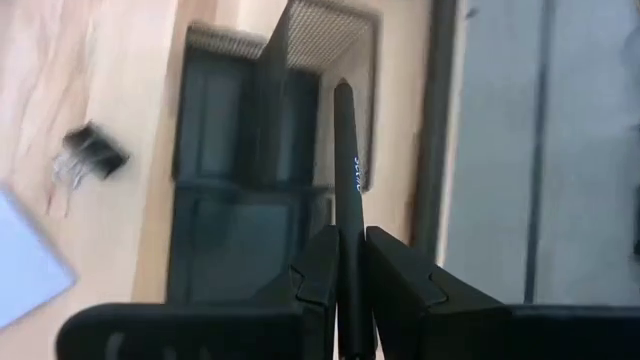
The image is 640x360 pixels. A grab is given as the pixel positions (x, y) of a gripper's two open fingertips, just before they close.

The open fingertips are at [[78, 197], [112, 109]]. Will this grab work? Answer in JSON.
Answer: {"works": false, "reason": "slips"}

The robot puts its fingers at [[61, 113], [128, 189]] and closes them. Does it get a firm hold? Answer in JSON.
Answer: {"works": true}

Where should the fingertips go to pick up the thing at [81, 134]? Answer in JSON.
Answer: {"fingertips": [[63, 121], [127, 179]]}

